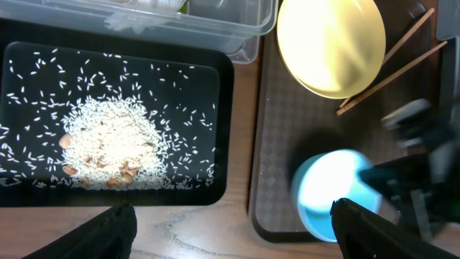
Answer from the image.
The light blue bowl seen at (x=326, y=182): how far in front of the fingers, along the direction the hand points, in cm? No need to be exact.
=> 20 centimeters
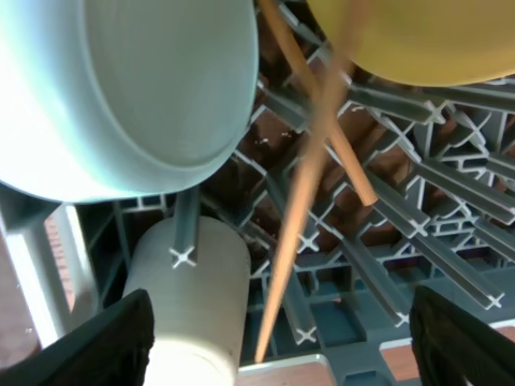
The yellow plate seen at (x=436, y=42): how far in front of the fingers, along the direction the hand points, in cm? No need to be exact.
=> 6 centimeters
